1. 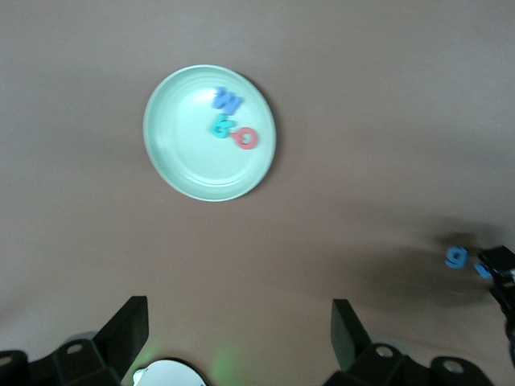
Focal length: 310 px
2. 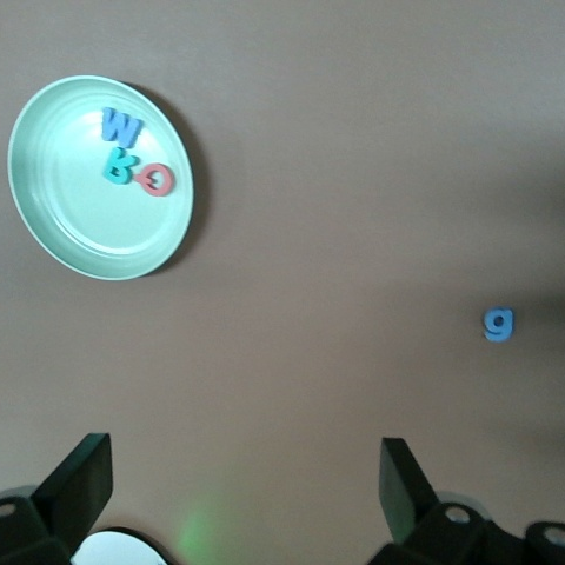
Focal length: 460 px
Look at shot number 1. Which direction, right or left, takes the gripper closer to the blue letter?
right

